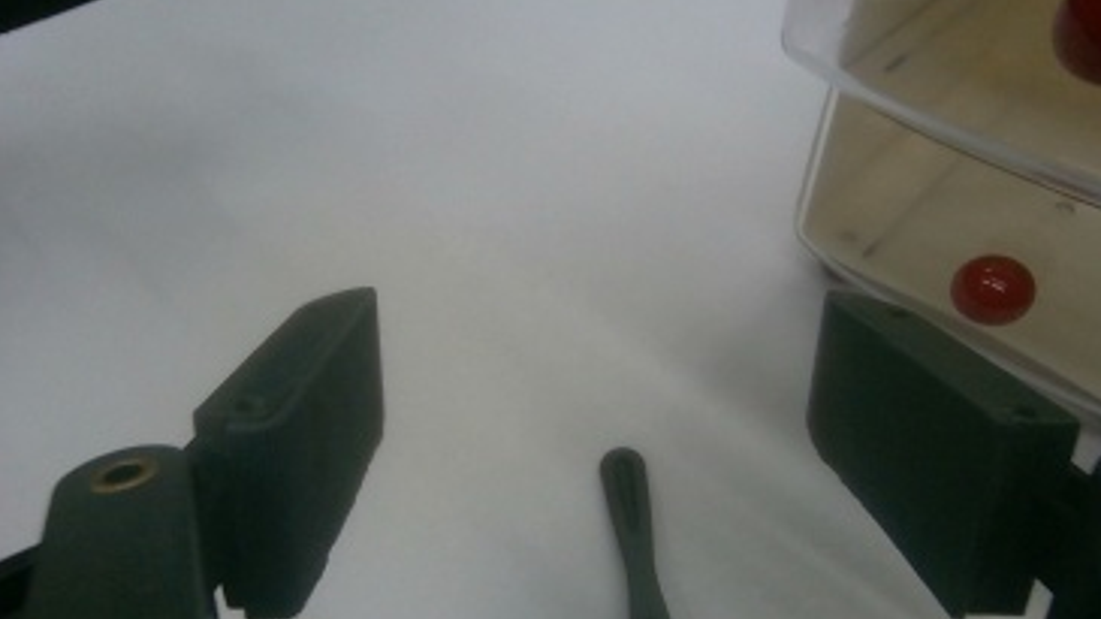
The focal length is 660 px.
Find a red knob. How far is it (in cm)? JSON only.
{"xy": [990, 288], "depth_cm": 15.7}
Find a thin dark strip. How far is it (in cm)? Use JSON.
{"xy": [628, 523], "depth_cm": 18.5}
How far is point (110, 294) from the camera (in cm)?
26.8
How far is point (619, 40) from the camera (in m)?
0.365
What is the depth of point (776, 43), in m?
0.350
